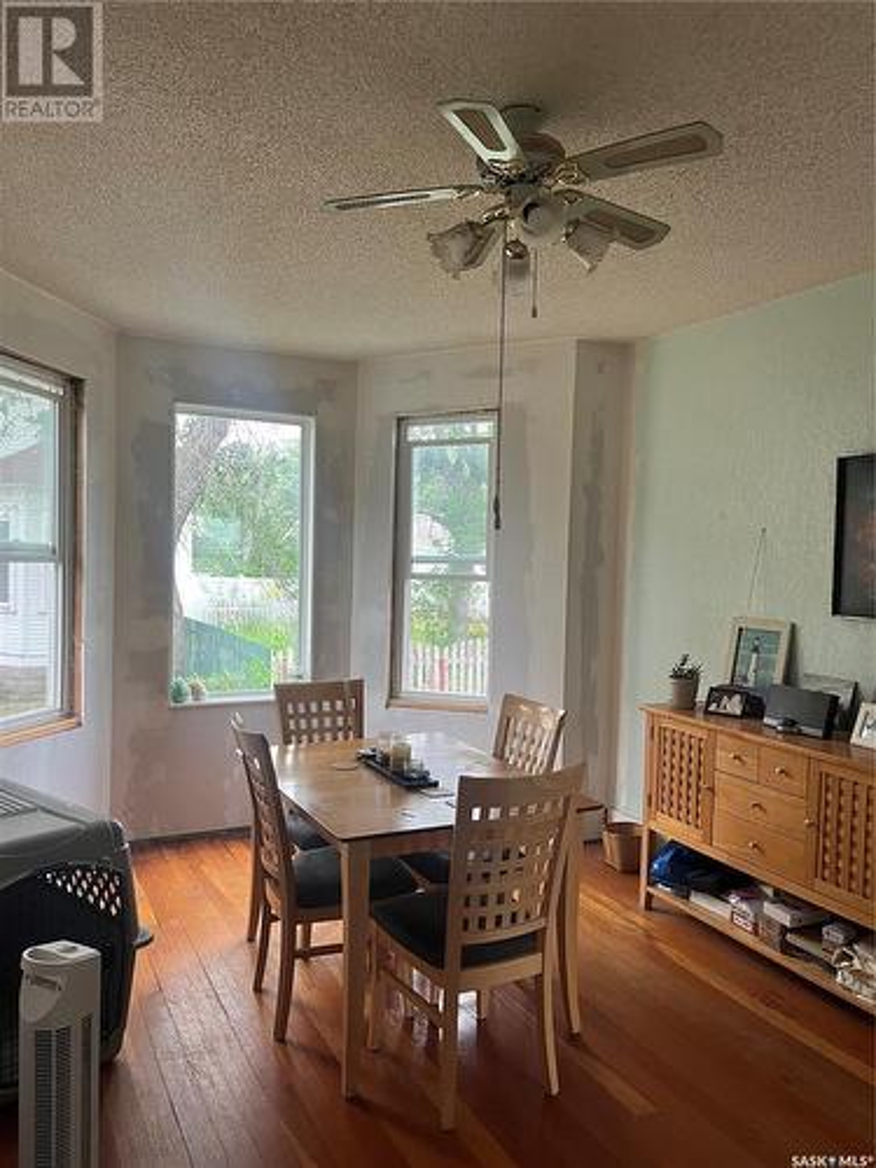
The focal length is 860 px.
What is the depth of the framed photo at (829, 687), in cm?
327.0
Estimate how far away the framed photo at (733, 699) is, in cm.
358.0
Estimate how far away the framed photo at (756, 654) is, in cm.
369.7
